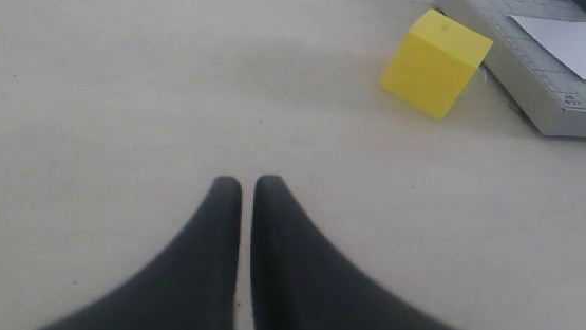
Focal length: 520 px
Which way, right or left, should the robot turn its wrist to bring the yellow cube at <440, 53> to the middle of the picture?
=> right
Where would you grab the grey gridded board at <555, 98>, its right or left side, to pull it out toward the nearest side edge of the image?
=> right
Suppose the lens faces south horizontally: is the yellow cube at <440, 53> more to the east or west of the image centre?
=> west
